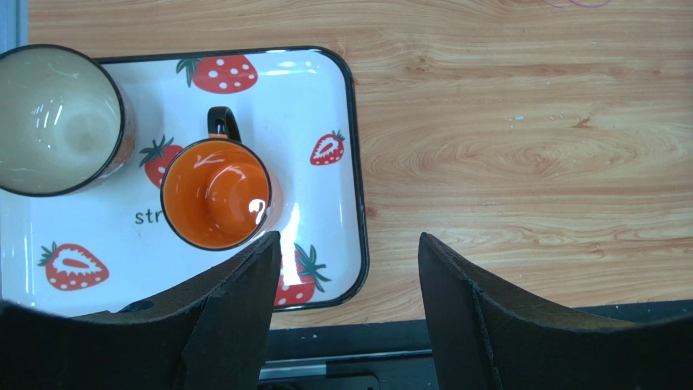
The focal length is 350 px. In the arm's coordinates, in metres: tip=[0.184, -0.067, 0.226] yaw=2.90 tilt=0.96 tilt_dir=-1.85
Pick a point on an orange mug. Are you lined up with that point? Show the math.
Orange mug: at (216, 193)
Spot straight below the gripper: (339, 234)
Offset right in the picture ≈ -0.125 m
Offset up in the picture ≈ 0.041 m
Picture right, in the arm's axes = (cos(yaw), sin(yaw)) = (cos(2.90), sin(2.90)) = (-0.971, 0.239)
Picture up, in the arm's axes = (-sin(yaw), cos(yaw)) = (-0.239, -0.971)
Move = offset right * picture right + offset up * picture up = -0.125 * (-0.971, 0.239) + 0.041 * (-0.239, -0.971) = (0.112, -0.070) m
Target = tip + move = (0.184, -0.067) + (0.112, -0.070) = (0.296, -0.137) m
Length of the move = sqrt(0.112^2 + (-0.070)^2) = 0.132 m
Lined up (within 0.02 m)? 0.132 >= 0.02, so no
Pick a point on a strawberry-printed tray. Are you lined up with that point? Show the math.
Strawberry-printed tray: at (356, 163)
Spot straight below the gripper: (339, 234)
Offset right in the picture ≈ 0.017 m
Offset up in the picture ≈ 0.073 m
Picture right, in the arm's axes = (cos(yaw), sin(yaw)) = (cos(2.90), sin(2.90)) = (-0.971, 0.239)
Picture up, in the arm's axes = (-sin(yaw), cos(yaw)) = (-0.239, -0.971)
Move = offset right * picture right + offset up * picture up = 0.017 * (-0.971, 0.239) + 0.073 * (-0.239, -0.971) = (-0.034, -0.067) m
Target = tip + move = (0.184, -0.067) + (-0.034, -0.067) = (0.150, -0.134) m
Length of the move = sqrt((-0.034)^2 + (-0.067)^2) = 0.075 m
Lined up (within 0.02 m)? 0.075 >= 0.02, so no
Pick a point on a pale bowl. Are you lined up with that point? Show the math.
Pale bowl: at (52, 117)
Spot straight below the gripper: (339, 234)
Offset right in the picture ≈ -0.277 m
Offset up in the picture ≈ 0.109 m
Picture right, in the arm's axes = (cos(yaw), sin(yaw)) = (cos(2.90), sin(2.90)) = (-0.971, 0.239)
Picture up, in the arm's axes = (-sin(yaw), cos(yaw)) = (-0.239, -0.971)
Move = offset right * picture right + offset up * picture up = -0.277 * (-0.971, 0.239) + 0.109 * (-0.239, -0.971) = (0.243, -0.172) m
Target = tip + move = (0.184, -0.067) + (0.243, -0.172) = (0.427, -0.239) m
Length of the move = sqrt(0.243^2 + (-0.172)^2) = 0.298 m
Lined up (within 0.02 m)? 0.298 >= 0.02, so no
